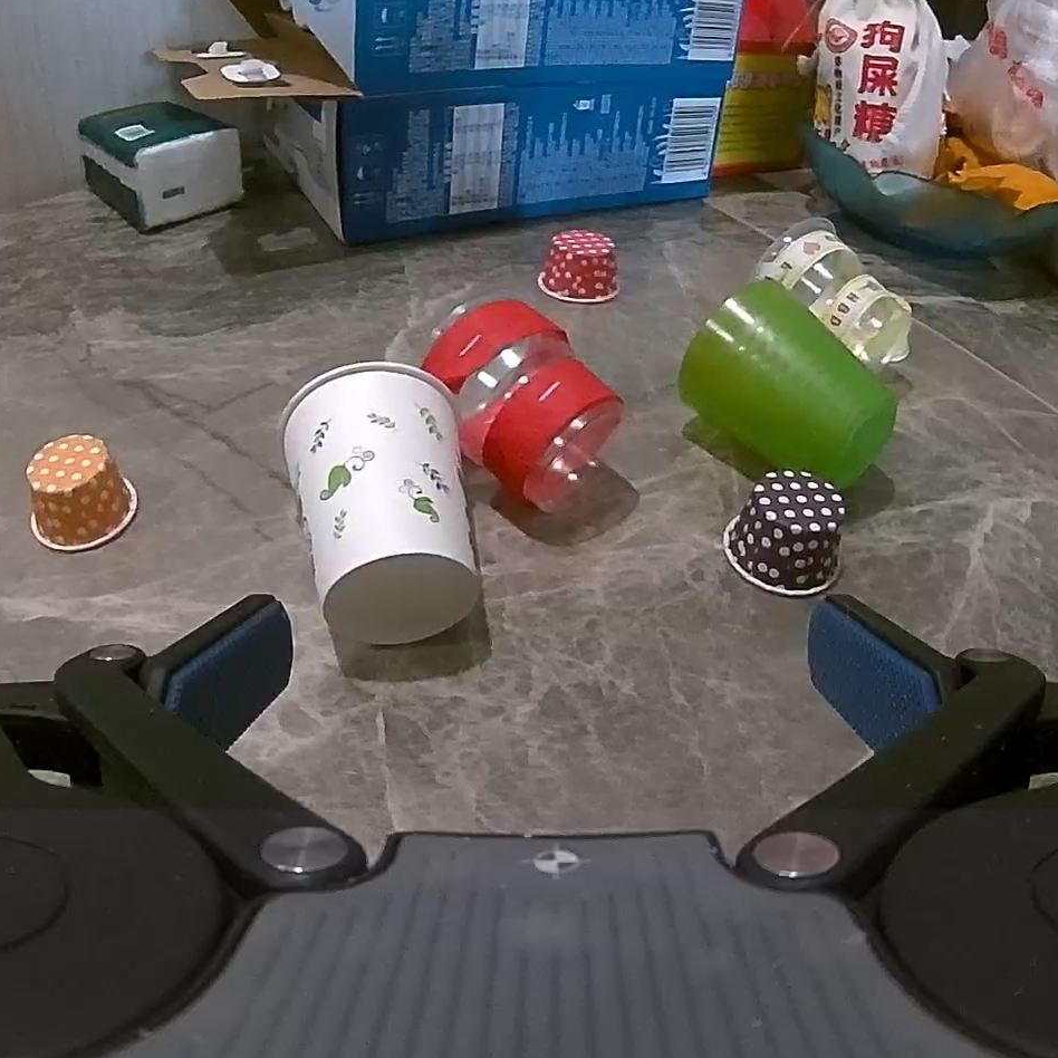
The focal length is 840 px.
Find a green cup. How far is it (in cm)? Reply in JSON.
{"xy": [761, 374], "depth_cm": 34.4}
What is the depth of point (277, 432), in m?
0.367
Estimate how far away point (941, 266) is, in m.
0.592
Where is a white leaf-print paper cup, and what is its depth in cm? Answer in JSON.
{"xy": [371, 450], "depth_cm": 26.9}
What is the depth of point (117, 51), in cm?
57.6
